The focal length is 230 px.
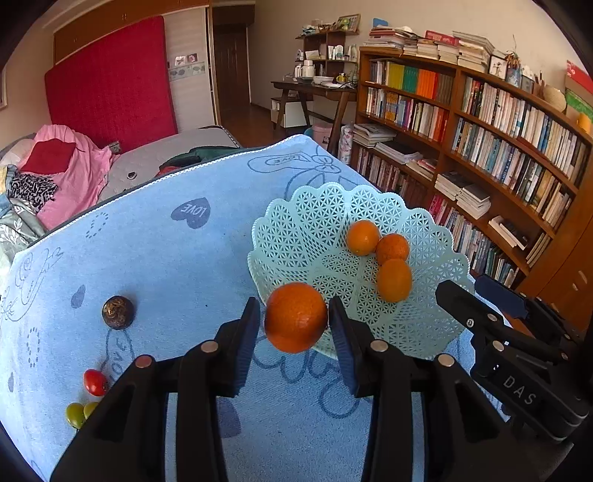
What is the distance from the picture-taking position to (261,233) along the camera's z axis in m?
0.207

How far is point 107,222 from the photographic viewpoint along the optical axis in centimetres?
30.7

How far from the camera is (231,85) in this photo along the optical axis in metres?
4.098

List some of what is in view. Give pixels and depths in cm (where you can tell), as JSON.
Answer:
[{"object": "orange", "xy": [295, 317], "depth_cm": 10.1}, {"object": "dark brown round fruit", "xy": [118, 312], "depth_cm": 17.9}, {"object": "bed", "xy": [139, 164], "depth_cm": 133.4}, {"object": "pale green lattice basket", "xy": [297, 223], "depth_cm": 25.2}, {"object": "red cherry tomato", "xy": [95, 382]}, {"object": "blue towel", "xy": [167, 260], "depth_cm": 25.3}]

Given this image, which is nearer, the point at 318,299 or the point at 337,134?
the point at 318,299

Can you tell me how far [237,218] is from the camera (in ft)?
0.991

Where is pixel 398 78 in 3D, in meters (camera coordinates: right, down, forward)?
(0.709, -1.137, 1.128)

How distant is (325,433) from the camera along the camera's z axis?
13.3 centimetres

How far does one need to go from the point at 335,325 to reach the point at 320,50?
9.167ft

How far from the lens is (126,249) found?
0.861 feet

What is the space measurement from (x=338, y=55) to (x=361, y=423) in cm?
232.9

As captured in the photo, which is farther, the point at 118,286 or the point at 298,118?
the point at 298,118

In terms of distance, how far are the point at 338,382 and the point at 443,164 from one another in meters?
1.359

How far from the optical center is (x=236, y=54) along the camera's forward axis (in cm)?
367.6

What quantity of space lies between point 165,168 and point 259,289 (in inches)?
31.18

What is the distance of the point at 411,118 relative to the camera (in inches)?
47.09

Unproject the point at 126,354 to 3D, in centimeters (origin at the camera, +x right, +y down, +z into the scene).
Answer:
(-17.3, 11.2, 16.7)

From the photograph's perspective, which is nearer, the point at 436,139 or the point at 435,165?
the point at 436,139
